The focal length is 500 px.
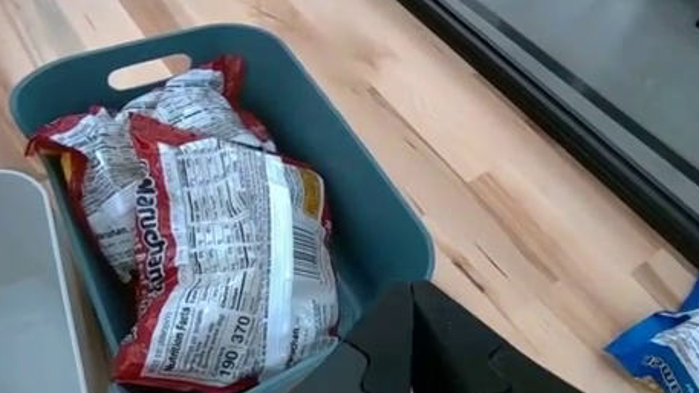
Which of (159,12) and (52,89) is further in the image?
(159,12)

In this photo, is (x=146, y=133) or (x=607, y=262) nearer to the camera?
(x=146, y=133)

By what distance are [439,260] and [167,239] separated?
0.554 feet

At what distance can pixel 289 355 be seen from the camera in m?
0.214

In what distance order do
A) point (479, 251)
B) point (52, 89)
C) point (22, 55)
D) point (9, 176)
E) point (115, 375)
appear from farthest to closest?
1. point (22, 55)
2. point (479, 251)
3. point (52, 89)
4. point (9, 176)
5. point (115, 375)

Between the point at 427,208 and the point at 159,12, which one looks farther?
the point at 159,12

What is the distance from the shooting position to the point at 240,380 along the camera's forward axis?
8.20 inches

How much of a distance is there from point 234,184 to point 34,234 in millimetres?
105

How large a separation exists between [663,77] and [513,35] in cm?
66.9

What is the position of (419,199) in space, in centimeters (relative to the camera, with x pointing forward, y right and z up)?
(34.8, 4.9, -0.2)

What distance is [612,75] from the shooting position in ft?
6.814

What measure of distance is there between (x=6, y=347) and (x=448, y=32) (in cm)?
40.5

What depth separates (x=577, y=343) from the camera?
0.969 ft

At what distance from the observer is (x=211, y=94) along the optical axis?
29.4 centimetres

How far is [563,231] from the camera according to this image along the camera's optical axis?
347 mm

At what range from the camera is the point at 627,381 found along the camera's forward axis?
284 mm

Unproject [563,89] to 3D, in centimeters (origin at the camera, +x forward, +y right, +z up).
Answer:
(197.2, 84.7, 42.2)

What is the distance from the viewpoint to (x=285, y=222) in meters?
0.235

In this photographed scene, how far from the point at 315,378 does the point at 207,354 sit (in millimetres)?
155

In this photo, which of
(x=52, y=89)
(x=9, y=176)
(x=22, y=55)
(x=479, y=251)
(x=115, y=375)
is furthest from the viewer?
(x=22, y=55)

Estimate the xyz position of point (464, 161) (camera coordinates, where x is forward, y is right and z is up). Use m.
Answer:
(0.375, 0.086, 0.026)

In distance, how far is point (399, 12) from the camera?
0.480 m

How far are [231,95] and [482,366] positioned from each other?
0.275 metres
